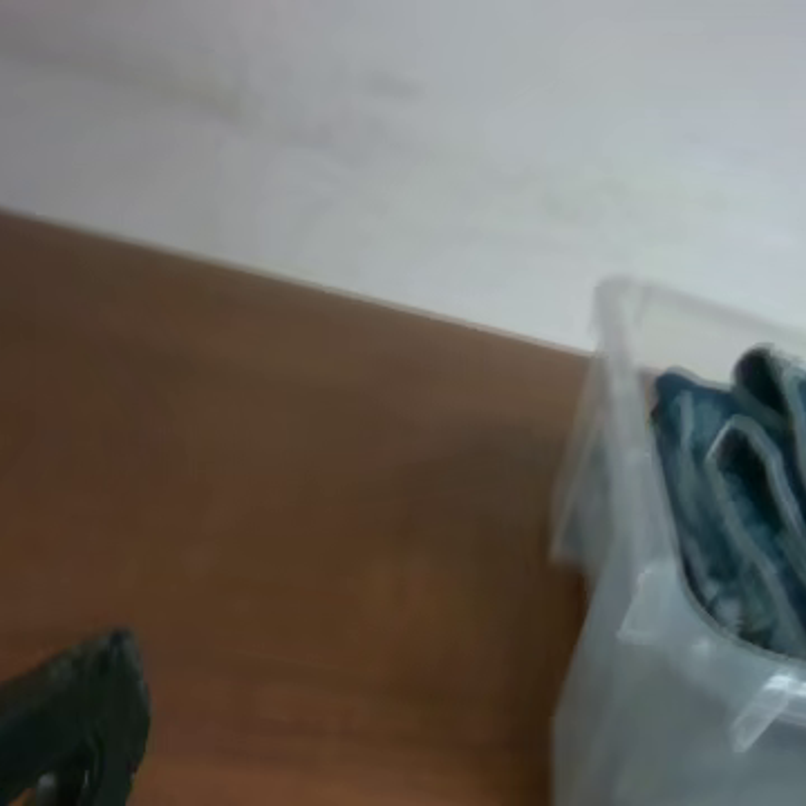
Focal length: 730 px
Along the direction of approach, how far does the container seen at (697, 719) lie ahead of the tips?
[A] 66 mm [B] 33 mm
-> A
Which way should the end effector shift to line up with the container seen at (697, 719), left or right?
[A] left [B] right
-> B
